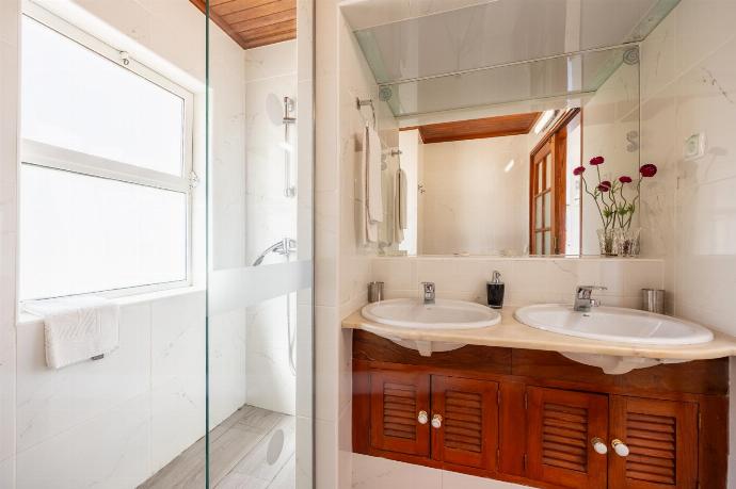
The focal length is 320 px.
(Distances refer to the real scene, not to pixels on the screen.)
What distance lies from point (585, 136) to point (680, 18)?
492 millimetres

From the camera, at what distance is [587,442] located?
3.48ft

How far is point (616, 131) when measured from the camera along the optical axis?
1514 millimetres

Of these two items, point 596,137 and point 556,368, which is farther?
point 596,137

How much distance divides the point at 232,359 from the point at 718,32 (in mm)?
1788

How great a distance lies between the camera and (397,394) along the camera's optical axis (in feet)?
4.15

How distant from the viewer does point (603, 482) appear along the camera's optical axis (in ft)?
3.44

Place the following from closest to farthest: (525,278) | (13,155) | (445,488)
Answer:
(13,155) < (445,488) < (525,278)

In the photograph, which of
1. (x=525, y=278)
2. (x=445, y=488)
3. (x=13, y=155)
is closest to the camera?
(x=13, y=155)

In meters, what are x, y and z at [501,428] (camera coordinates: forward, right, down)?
(1.14, 0.47, 0.65)

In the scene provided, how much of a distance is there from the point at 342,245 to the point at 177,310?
3.19 feet

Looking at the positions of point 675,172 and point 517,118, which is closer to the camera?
point 675,172

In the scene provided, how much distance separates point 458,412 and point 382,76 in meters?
1.64

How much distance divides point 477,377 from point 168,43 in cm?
205

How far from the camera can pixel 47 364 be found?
1.12m

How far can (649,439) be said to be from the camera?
3.32 feet

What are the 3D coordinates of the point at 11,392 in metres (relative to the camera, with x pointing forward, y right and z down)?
(1.02, -1.13, 0.47)

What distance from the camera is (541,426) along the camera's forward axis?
43.5 inches

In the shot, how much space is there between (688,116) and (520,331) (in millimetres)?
1012

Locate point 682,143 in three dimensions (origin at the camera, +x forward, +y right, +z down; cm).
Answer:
(122, 118, -38)

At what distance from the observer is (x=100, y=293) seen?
4.76ft

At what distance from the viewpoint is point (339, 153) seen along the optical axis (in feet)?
4.12
